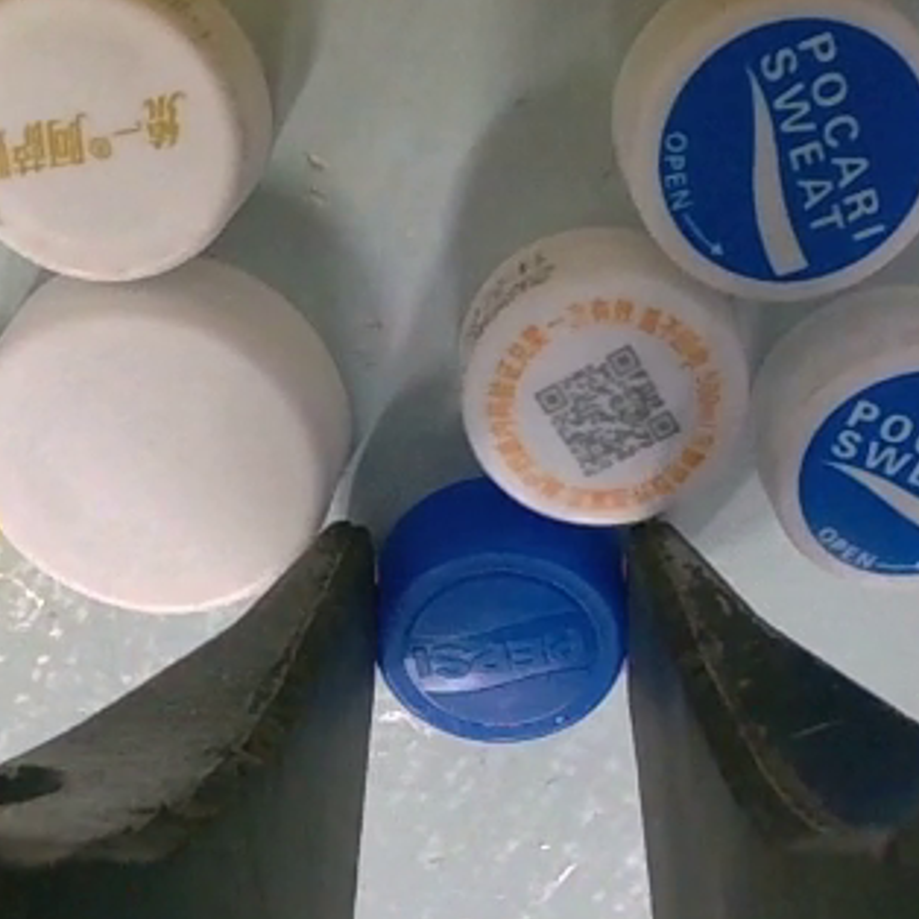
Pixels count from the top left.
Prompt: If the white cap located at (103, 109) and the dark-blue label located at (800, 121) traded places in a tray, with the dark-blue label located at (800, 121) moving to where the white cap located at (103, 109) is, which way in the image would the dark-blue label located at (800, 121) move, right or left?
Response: left

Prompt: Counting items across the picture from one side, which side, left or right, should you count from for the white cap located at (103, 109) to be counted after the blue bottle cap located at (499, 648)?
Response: right

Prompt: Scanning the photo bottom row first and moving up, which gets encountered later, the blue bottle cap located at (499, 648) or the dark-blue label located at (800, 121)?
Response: the dark-blue label

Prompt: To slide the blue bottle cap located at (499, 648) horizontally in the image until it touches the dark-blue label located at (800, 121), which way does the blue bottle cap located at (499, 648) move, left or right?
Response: right

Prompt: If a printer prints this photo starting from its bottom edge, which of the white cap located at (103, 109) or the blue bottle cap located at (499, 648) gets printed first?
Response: the blue bottle cap

